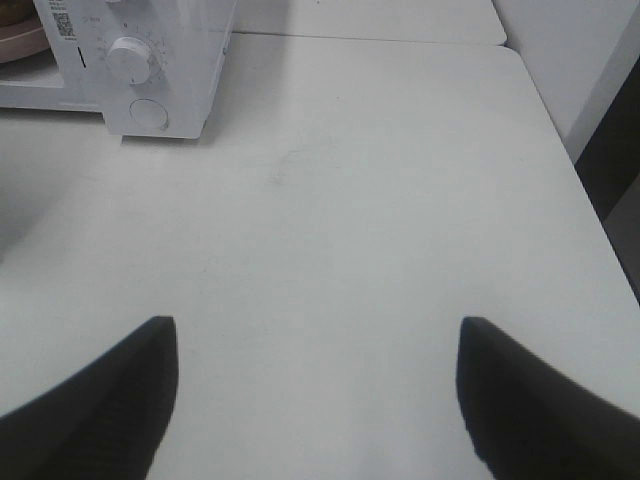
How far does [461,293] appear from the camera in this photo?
0.421 metres

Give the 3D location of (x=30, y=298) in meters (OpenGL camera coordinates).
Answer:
(-0.229, -0.061, -0.399)

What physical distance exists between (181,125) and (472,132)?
0.321 m

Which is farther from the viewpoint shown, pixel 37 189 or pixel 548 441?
pixel 37 189

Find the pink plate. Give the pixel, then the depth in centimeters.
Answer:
[15, 41], 49.1 centimeters

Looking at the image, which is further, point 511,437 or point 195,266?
point 195,266

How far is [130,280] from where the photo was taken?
1.361ft

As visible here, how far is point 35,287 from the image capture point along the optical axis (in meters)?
0.406

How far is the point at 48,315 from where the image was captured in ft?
1.278

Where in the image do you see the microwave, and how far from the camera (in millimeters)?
(150,60), 437 millimeters

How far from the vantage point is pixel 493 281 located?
0.431 m

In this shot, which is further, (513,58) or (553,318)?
(513,58)

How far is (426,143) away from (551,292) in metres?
0.210

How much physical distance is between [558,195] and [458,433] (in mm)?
281

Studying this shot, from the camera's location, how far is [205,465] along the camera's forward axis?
1.058 feet

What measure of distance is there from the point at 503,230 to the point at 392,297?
138 millimetres

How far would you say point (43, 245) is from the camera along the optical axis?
43.5cm

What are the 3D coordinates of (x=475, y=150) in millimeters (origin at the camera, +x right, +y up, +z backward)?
(171, 78, -552)

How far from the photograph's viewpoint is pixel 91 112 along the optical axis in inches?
21.76
